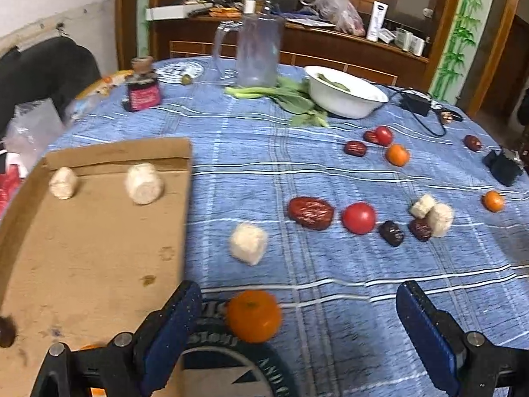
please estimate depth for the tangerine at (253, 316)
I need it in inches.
About 6.0 in
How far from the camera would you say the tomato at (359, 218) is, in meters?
About 0.238 m
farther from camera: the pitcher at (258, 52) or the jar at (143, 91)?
The pitcher
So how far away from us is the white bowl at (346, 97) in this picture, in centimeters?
About 37.8 cm
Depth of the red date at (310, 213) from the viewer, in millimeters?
About 236 mm
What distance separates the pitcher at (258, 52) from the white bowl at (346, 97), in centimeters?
About 17.2 cm
